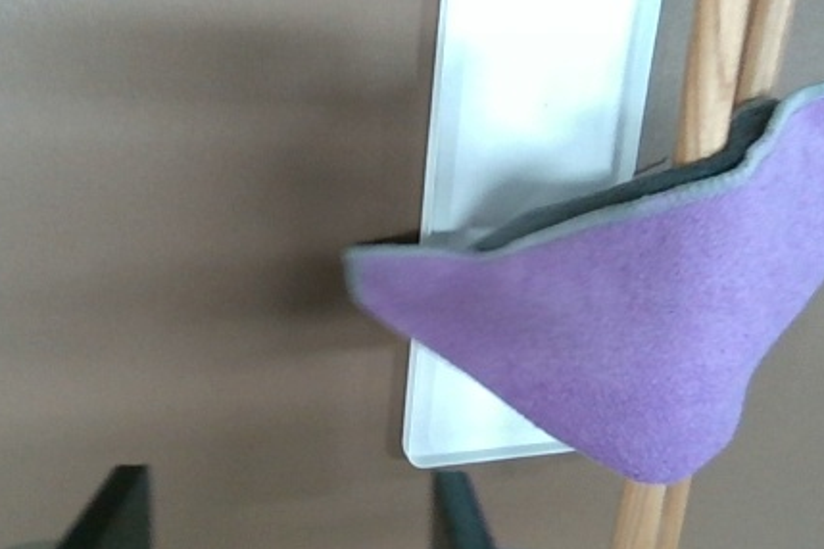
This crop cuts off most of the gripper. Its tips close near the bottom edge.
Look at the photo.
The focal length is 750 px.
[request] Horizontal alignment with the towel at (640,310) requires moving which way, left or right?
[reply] right
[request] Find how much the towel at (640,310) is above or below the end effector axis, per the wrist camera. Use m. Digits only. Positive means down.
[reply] -0.038
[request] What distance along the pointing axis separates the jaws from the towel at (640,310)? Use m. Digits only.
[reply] 0.069
